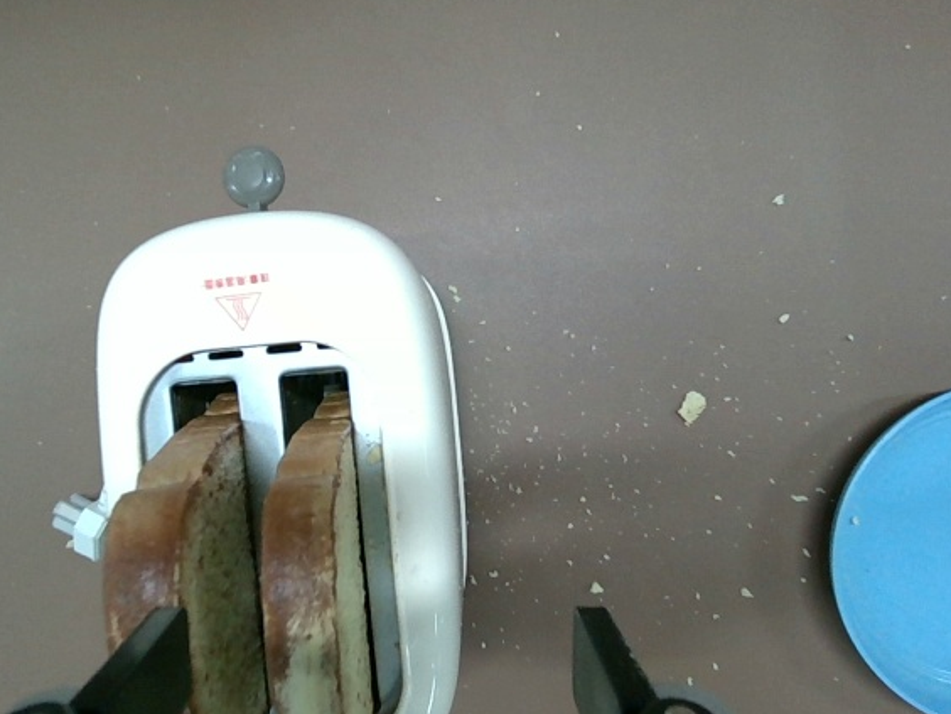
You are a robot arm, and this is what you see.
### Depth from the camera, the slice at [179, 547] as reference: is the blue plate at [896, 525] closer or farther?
Farther

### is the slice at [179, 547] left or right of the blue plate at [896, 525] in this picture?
Left

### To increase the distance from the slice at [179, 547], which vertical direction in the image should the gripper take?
Down

